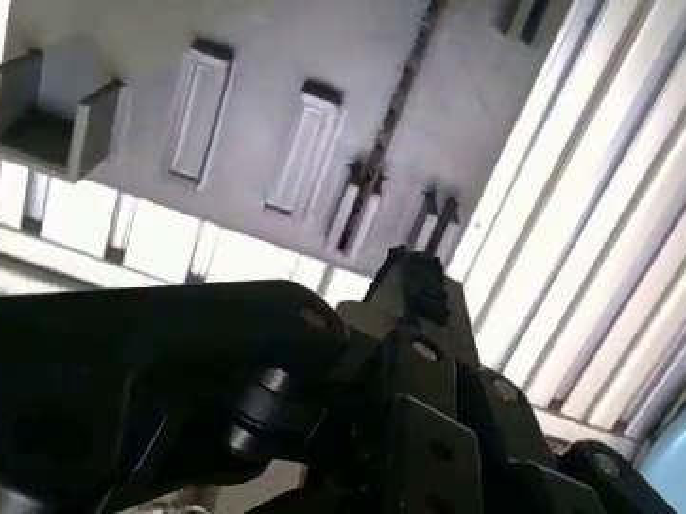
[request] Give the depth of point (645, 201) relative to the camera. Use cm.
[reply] 33.9
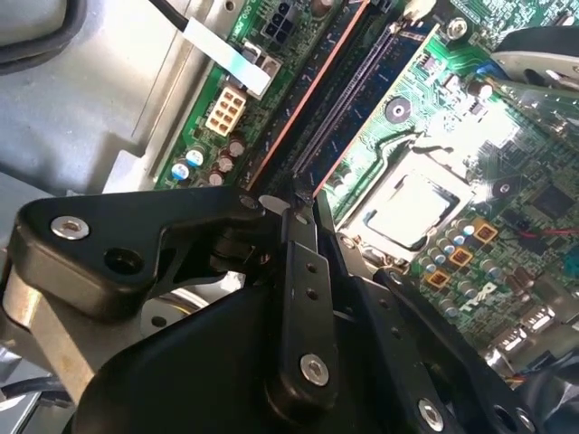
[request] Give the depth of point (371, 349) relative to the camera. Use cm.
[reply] 7.8
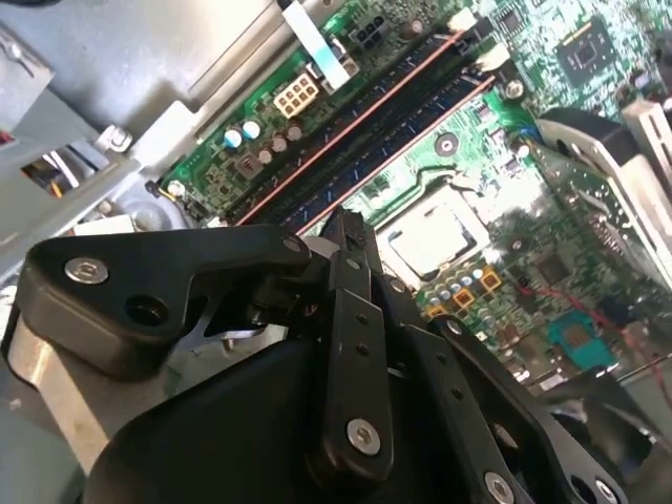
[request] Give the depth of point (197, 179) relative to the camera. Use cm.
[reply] 21.3
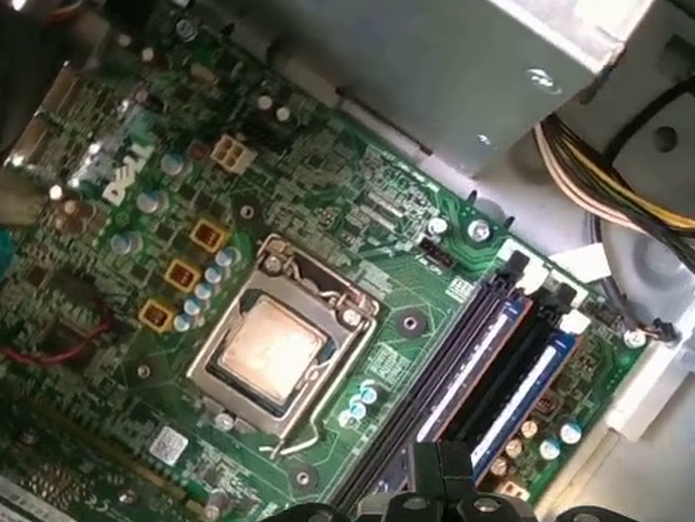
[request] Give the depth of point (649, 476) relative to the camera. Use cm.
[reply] 23.3
